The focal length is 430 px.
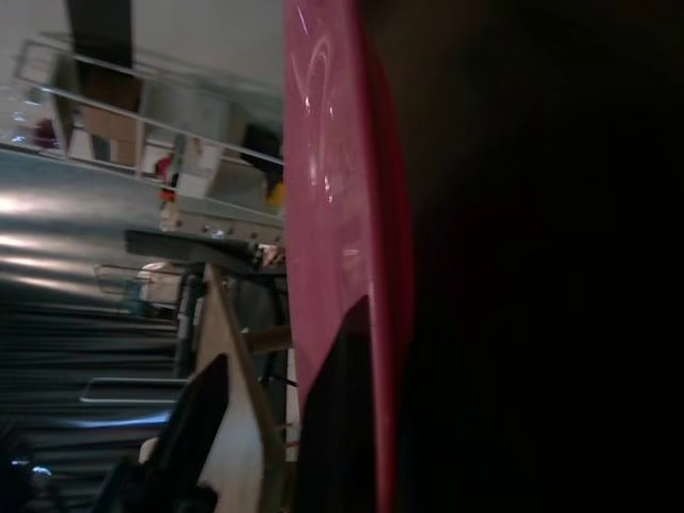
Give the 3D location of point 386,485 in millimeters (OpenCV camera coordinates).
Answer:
(7, 37, 68)

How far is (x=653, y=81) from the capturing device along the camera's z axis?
12.8 cm

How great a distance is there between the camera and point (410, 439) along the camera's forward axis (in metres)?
0.07

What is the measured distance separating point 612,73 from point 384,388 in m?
0.13

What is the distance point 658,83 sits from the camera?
0.13 m

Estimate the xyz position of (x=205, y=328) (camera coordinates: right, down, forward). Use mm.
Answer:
(-273, 160, 860)

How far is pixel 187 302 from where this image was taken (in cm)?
88.8

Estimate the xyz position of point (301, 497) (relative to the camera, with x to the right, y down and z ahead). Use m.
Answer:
(-0.007, 0.040, 0.068)

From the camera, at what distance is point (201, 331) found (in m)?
0.88

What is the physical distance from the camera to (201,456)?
0.25 meters

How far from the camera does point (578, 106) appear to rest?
143 millimetres

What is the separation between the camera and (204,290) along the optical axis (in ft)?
2.92

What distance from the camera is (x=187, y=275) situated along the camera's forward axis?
2.933ft
